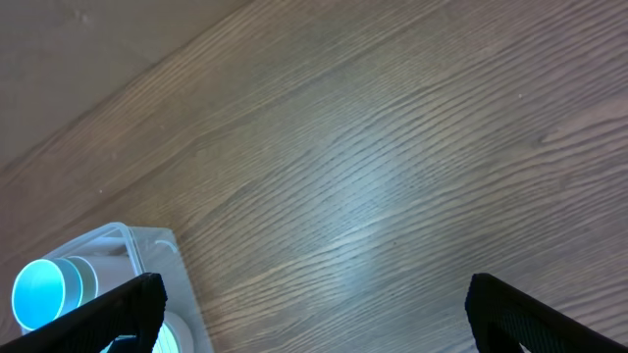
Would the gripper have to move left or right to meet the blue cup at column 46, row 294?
Left for the blue cup at column 46, row 294.

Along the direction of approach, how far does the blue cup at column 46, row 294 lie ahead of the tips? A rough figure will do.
Around 8 in forward.

